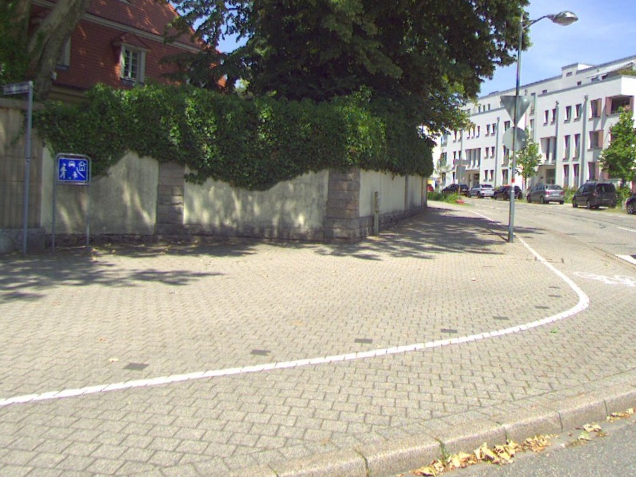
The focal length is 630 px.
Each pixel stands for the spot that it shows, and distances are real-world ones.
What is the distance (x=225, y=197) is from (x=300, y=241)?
79.4 inches

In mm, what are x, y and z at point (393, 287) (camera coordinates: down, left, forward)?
(642, -1039, 8759)

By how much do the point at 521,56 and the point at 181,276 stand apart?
10.8 m

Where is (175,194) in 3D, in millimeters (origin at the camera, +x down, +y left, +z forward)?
(-972, 3253, 14197)

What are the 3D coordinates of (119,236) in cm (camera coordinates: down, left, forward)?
(-4, 435, 1371)

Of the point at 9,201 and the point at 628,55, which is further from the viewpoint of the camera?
the point at 628,55

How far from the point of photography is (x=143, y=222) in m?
14.0

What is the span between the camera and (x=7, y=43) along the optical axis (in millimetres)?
13896

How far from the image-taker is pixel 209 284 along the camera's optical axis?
28.6ft

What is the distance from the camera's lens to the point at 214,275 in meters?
9.56

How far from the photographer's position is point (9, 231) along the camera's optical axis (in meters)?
12.1

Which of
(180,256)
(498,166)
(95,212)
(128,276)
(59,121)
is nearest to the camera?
(128,276)

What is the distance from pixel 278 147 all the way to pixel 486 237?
19.4 ft

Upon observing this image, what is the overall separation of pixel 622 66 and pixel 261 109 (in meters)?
56.4

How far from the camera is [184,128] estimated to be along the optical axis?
1389 centimetres

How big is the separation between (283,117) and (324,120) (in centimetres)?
95

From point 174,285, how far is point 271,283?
1335mm

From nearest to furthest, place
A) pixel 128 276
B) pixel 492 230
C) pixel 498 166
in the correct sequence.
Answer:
pixel 128 276
pixel 492 230
pixel 498 166

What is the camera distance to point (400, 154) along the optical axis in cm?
1753

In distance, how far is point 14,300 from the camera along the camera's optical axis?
7323mm

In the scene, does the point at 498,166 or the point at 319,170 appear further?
the point at 498,166

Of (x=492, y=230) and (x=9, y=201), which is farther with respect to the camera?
(x=492, y=230)

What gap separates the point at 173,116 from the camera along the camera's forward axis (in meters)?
13.8
